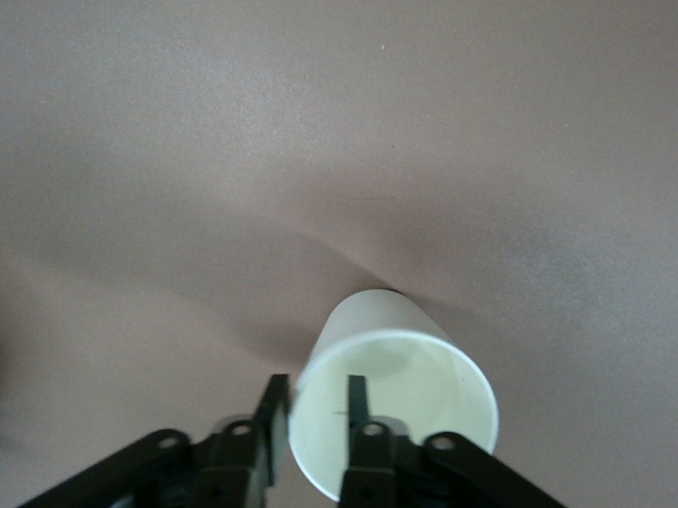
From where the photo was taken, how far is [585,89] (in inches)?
7.95

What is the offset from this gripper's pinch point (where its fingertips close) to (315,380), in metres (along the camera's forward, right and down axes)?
(0.032, -0.003, -0.004)

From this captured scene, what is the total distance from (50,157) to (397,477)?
0.23 meters

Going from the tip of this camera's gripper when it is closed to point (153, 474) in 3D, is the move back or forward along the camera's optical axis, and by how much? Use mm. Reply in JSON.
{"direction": "back", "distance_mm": 64}

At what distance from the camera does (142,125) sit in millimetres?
212

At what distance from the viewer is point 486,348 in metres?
0.23

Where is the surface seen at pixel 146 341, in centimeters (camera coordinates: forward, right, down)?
(23.7, -11.4, 4.8)

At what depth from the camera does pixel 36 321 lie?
0.778 feet

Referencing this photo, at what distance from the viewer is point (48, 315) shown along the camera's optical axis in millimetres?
236

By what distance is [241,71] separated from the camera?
205 millimetres

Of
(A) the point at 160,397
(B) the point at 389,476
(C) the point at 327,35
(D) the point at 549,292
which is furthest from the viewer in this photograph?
(A) the point at 160,397

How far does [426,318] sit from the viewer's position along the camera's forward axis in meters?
0.19

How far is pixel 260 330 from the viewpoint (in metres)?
0.23

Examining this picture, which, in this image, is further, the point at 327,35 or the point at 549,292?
the point at 549,292

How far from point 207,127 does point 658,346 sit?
274 mm

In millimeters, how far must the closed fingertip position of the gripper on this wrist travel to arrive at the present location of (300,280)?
81

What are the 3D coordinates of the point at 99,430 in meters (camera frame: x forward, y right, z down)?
(0.251, -0.150, 0.106)

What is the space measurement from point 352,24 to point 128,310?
195 mm

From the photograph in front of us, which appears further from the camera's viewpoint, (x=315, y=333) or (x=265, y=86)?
(x=315, y=333)

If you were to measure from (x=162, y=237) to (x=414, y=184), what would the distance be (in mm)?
139

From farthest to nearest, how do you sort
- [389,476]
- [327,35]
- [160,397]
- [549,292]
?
[160,397], [549,292], [327,35], [389,476]

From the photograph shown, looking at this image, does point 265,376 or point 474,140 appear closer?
point 474,140

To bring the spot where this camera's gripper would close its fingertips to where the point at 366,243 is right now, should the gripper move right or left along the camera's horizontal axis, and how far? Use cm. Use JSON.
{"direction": "right", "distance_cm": 2.3}

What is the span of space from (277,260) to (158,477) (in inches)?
5.29

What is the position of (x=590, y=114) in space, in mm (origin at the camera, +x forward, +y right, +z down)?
(204, 125, -72)

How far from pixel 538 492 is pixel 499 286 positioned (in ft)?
0.47

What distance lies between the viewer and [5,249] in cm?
22.8
